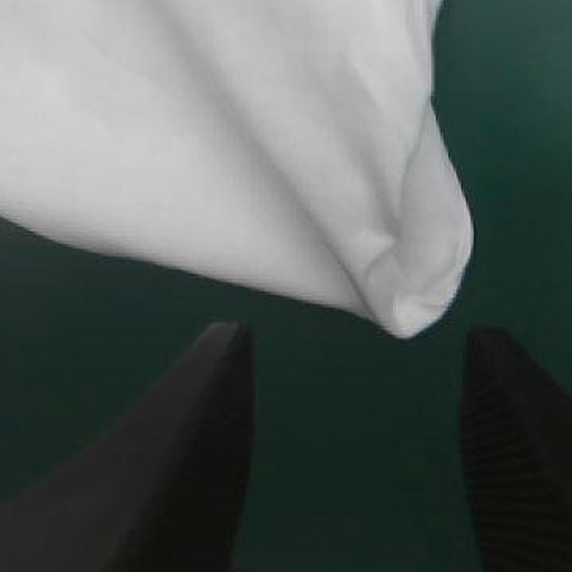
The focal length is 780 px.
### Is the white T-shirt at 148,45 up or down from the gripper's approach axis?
It's up.

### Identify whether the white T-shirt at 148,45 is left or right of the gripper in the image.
Confirmed: left.

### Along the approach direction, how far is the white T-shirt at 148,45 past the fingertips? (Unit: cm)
About 10.8 centimetres.

